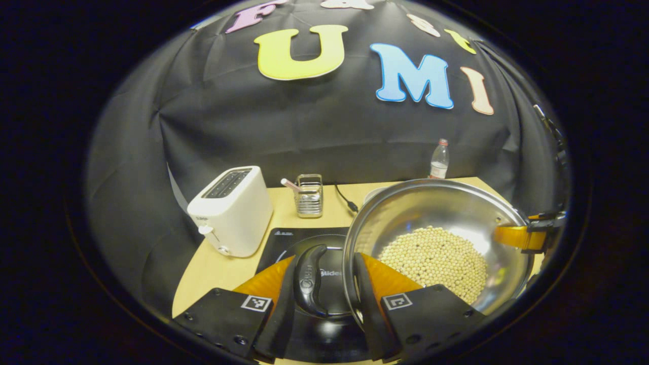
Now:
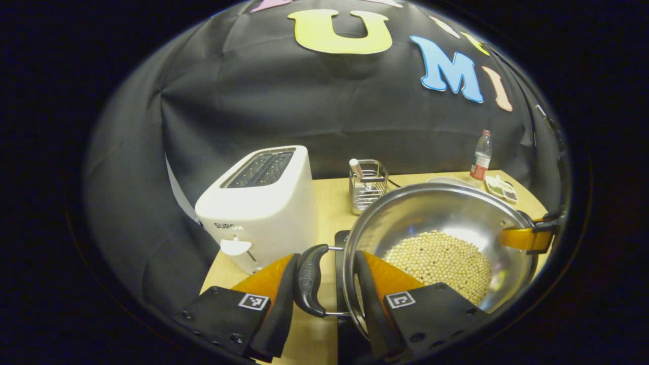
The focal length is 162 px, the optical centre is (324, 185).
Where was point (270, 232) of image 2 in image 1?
[221, 223]
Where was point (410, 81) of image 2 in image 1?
[365, 95]
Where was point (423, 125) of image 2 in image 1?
[376, 138]
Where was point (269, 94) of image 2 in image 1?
[241, 120]
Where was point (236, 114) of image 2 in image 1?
[218, 136]
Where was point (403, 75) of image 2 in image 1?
[358, 89]
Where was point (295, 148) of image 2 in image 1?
[251, 168]
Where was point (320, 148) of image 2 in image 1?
[281, 164]
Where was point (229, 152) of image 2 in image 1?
[217, 164]
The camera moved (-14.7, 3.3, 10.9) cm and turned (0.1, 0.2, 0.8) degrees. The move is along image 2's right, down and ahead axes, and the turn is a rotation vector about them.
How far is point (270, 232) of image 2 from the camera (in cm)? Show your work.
Match in image 1: (221, 223)
Lens distortion: too large to triangulate
Depth ≈ 15.5 cm
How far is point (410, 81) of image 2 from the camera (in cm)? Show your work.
Match in image 1: (365, 95)
Lens distortion: too large to triangulate
Depth ≈ 36.3 cm
